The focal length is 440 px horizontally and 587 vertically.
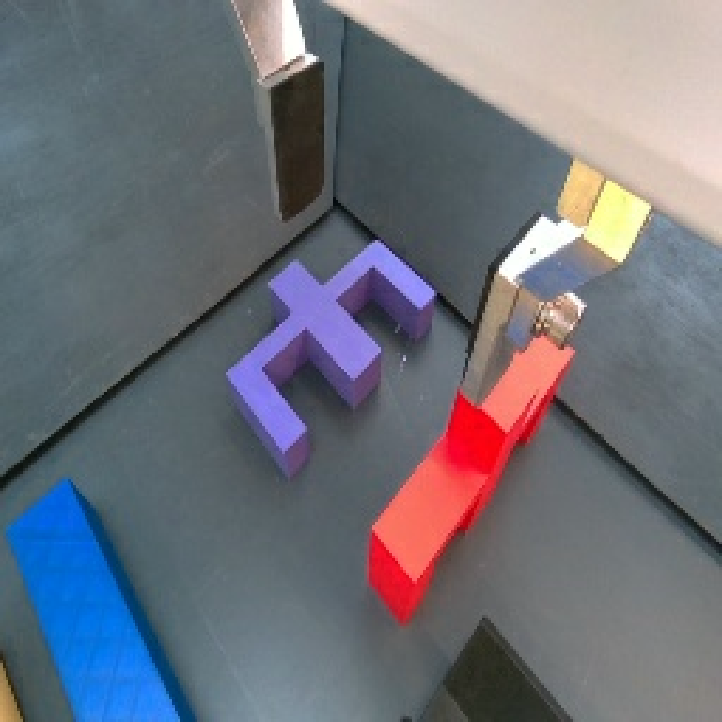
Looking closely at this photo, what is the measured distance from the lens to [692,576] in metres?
0.280

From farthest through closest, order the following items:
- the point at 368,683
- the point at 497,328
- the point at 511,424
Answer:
the point at 368,683 → the point at 511,424 → the point at 497,328

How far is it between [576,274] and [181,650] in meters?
0.264

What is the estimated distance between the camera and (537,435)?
12.86 inches

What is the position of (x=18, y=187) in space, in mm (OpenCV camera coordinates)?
(-229, -91, 300)

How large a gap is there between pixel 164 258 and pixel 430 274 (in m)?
0.223

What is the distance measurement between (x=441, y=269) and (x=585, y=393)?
13.7cm

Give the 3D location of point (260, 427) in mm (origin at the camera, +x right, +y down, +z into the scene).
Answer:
(-63, 32, 303)

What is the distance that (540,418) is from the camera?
309 millimetres

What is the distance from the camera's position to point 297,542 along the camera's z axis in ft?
0.953

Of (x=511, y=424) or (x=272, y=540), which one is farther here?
(x=272, y=540)

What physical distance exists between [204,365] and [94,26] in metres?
0.201

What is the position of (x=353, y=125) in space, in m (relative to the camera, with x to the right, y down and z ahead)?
(0.001, -0.171, 0.421)

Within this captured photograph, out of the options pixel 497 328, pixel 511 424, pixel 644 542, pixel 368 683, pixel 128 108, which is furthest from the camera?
pixel 128 108

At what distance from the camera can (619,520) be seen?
0.974 feet

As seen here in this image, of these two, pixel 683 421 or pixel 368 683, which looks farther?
pixel 683 421

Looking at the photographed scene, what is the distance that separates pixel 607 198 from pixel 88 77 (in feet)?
1.180

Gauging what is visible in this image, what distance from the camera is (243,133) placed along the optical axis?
1.262ft

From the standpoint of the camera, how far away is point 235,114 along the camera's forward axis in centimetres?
38.0

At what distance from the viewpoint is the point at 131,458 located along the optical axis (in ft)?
1.046

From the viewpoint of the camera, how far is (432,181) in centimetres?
38.2

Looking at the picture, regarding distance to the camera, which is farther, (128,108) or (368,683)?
(128,108)

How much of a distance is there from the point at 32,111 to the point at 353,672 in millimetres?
349
